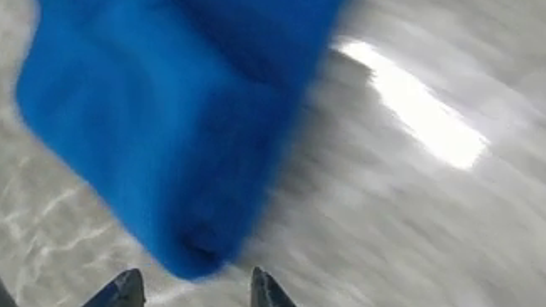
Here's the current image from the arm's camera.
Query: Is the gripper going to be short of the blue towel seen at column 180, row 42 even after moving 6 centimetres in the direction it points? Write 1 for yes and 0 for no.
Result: 1
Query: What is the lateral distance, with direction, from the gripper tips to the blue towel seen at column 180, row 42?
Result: 1.1 centimetres left
